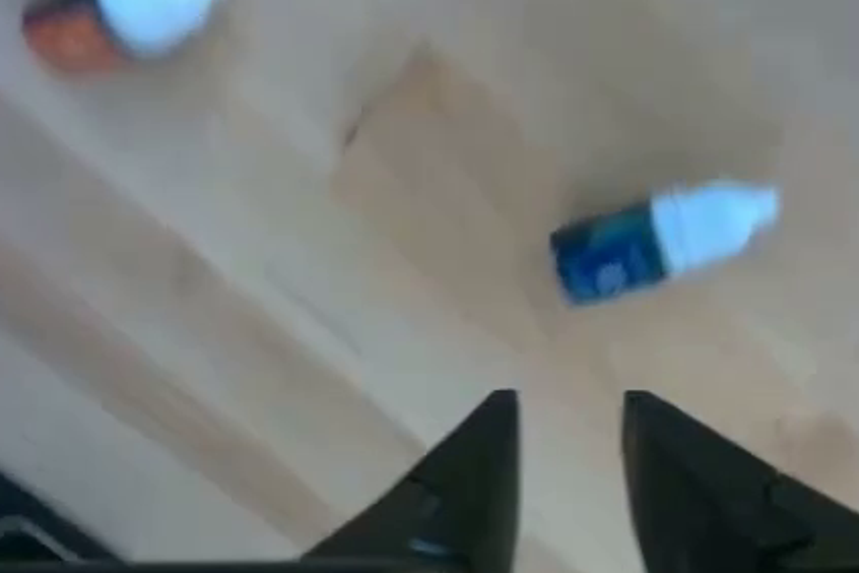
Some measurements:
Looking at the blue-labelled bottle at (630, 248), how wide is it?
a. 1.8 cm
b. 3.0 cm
a
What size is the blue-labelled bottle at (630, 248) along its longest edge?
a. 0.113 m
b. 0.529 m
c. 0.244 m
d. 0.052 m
d
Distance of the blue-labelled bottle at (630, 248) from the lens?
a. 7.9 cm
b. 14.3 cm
b
